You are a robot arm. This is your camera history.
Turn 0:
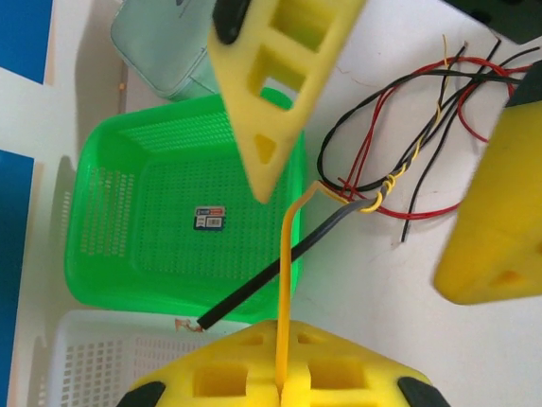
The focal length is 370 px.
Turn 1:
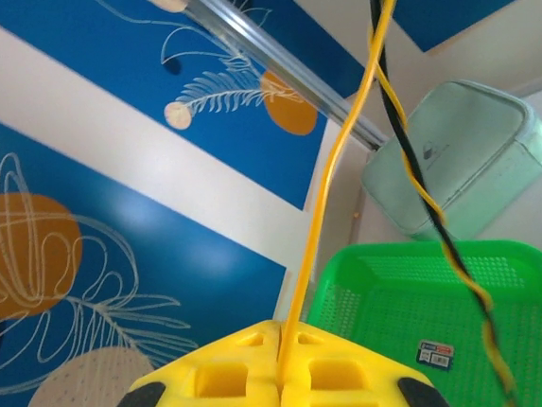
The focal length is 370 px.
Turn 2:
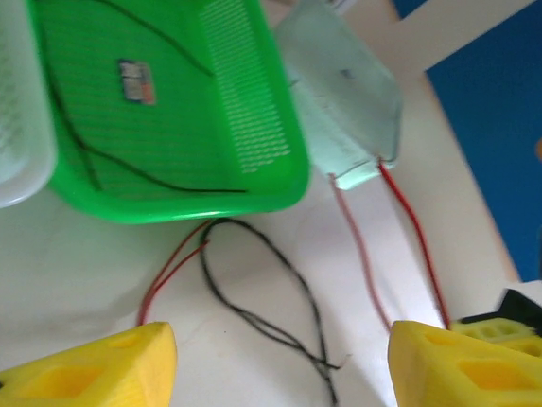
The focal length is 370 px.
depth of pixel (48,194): 31.6 cm.
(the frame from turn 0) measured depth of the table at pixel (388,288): 40.2 cm.
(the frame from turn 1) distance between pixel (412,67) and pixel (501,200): 33.0 cm.
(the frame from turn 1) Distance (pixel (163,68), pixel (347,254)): 46.0 cm.
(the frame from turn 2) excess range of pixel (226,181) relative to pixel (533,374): 38.1 cm.
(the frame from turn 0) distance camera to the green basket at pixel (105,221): 57.9 cm.
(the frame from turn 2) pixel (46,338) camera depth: 28.0 cm.
